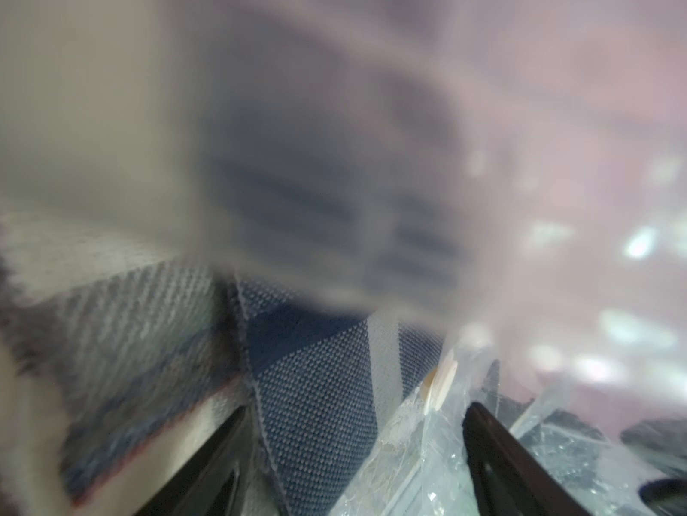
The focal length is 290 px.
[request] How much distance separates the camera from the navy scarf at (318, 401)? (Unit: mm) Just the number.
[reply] 120
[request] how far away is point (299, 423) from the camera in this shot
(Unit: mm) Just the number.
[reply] 113
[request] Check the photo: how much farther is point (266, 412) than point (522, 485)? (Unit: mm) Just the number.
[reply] 42
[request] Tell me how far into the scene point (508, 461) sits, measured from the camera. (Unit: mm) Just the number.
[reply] 67
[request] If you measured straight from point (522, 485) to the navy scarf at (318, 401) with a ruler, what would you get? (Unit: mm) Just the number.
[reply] 77
